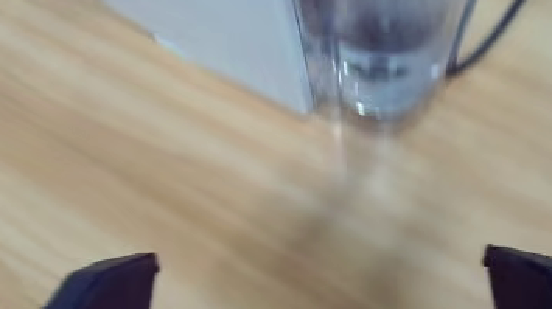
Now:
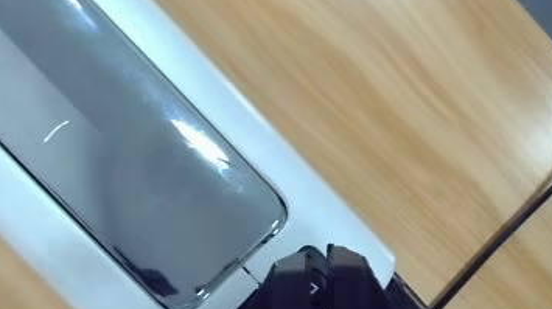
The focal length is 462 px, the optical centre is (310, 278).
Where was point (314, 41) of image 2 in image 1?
out of view
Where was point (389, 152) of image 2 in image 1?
out of view
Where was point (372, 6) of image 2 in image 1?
out of view
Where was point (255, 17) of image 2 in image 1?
out of view
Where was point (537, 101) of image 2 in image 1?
out of view
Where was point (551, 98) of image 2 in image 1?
out of view
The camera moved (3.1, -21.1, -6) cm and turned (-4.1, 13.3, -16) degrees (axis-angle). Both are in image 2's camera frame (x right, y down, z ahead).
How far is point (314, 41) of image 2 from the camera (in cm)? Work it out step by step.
In image 1: out of view, so can't triangulate
Depth by eye ≈ 37.8 cm
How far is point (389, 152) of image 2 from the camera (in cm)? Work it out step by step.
In image 1: out of view, so can't triangulate
Depth by eye ≈ 38.3 cm
